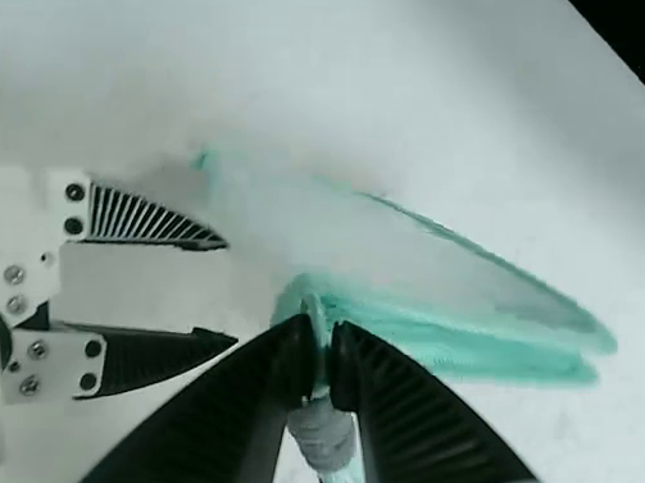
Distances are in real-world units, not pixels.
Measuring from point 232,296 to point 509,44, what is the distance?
27.7 cm

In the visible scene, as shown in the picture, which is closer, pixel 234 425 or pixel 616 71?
pixel 234 425

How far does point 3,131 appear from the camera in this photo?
1.109 feet

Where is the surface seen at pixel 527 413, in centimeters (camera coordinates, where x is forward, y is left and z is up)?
(36.4, -13.1, -11.0)

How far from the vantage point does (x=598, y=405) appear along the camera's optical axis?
0.38 metres

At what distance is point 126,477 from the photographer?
8.4 cm

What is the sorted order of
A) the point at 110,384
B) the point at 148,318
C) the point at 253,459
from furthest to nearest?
the point at 148,318, the point at 110,384, the point at 253,459

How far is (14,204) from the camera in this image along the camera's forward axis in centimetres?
17.8

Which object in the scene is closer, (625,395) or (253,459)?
(253,459)

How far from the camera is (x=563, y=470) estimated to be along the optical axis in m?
0.36

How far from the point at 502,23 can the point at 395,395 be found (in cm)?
39.7

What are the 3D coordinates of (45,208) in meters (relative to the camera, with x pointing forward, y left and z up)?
(0.185, 0.087, 0.010)

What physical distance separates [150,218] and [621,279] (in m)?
0.33

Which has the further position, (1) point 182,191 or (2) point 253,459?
(1) point 182,191

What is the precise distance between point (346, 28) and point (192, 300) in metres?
0.21

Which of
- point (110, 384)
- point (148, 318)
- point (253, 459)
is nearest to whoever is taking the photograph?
point (253, 459)

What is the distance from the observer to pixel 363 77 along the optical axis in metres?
0.40

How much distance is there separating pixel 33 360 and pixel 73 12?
261 mm

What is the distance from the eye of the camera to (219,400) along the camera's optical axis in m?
0.11

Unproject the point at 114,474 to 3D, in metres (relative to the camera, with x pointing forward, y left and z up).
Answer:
(0.084, 0.030, -0.034)

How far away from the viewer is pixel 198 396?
0.350 ft

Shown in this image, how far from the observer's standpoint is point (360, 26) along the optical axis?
408 millimetres

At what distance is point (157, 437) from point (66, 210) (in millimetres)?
119
